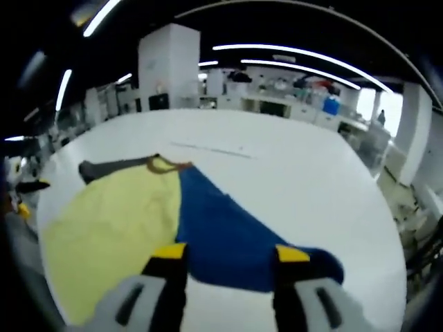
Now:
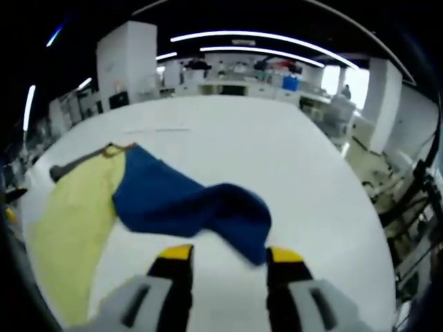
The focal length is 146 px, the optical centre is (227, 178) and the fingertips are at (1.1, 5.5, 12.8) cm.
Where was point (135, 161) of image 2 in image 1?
[193, 188]
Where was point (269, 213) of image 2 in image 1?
[343, 271]
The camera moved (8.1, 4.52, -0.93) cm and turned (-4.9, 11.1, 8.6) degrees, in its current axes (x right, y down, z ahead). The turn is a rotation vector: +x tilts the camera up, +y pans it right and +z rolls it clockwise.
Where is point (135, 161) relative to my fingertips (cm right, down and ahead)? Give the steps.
In image 1: (193, 188)
Lens distortion: too large to triangulate
Depth by eye: about 26.2 cm
Right of the camera: about -19.4 cm
Down from the camera: about -3.7 cm
From the fingertips = (right, down, depth) - fingertips = (-19.4, -3.7, 26.2) - (1.1, 5.5, 12.8) = (-20.5, -9.2, 13.4) cm
Between the fingers? no
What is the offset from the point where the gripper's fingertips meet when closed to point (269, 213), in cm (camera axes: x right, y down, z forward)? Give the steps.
In image 1: (343, 271)
Lens distortion: too large to triangulate
Depth by eye: about 14.6 cm
Right of the camera: about 4.5 cm
Down from the camera: about 3.6 cm
From the fingertips = (right, down, depth) - fingertips = (4.5, 3.6, 14.6) - (1.1, 5.5, 12.8) = (3.4, -1.9, 1.8) cm
Between the fingers? no
